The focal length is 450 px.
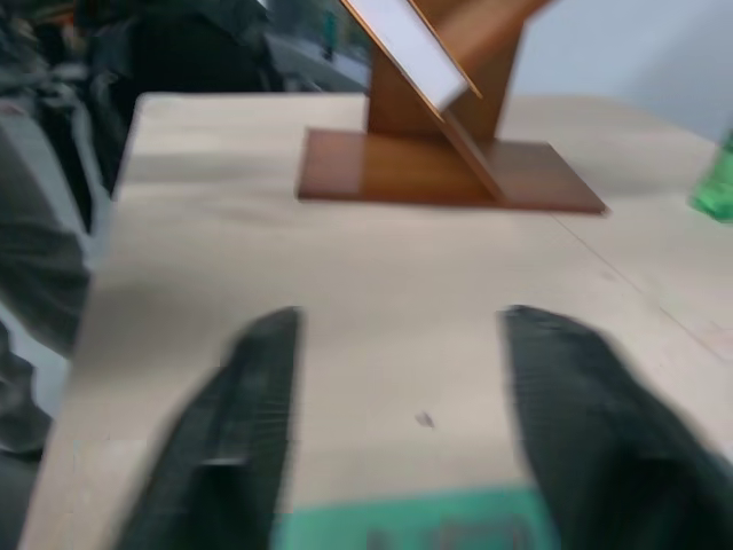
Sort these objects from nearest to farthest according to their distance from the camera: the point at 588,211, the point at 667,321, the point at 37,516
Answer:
the point at 37,516 < the point at 667,321 < the point at 588,211

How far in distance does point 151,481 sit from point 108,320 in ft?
0.825

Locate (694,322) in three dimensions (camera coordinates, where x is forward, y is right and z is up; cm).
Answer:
(31.6, 23.8, -3.5)

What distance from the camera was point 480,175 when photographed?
421 millimetres

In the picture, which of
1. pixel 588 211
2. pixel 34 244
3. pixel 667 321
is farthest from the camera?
pixel 34 244

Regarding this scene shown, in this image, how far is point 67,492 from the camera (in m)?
0.197

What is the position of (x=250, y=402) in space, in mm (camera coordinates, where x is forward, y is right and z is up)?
(67, -16, -19)

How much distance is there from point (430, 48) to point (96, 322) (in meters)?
0.306

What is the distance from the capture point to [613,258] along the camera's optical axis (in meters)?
0.376

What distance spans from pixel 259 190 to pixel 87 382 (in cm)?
23.5

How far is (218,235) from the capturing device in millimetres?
360

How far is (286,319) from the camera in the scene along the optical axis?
0.091 m

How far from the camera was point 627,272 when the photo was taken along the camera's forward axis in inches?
14.17

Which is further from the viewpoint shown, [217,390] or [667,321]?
[667,321]

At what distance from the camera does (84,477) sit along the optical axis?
0.661ft

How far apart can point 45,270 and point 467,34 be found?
34.33 inches

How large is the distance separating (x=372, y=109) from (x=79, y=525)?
47.5cm

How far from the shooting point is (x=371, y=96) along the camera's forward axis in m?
0.524

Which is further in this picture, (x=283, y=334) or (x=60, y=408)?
(x=60, y=408)

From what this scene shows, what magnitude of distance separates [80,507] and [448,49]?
14.77 inches

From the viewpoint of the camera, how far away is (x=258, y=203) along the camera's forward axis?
1.326 ft

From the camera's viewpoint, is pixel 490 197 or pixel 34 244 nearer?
pixel 490 197

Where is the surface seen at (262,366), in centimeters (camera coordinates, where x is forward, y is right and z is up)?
(7.4, -1.6, -1.5)
